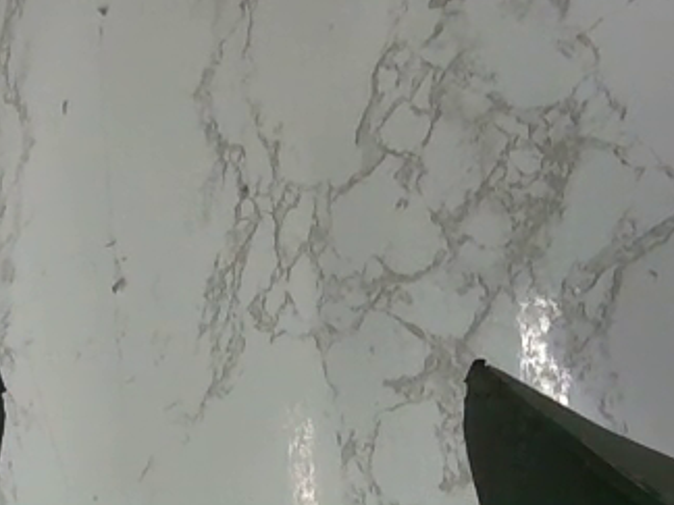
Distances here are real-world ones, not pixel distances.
How far is point (369, 296) to point (412, 447)? No need to be exact.

0.05 m

What's the distance from my viewpoint to point (80, 17)? No need to be exact.

0.35 m

Please estimate how far point (80, 17) lies from point (593, 204). No need to be exact.

0.24 m

What's the depth of point (369, 296) in this frame? No need to be exact.

0.26 m

What's the distance to point (602, 150) from the camera position? No need to be exact.

0.22 m

Say which is nearer to the lens: point (213, 485) or point (543, 291).

point (543, 291)

Taking depth into account, what's the distance between point (543, 291) and point (213, 485)? No need to be exact.

0.14 m

i need the depth for point (593, 204)
No need to be exact.

0.22 m

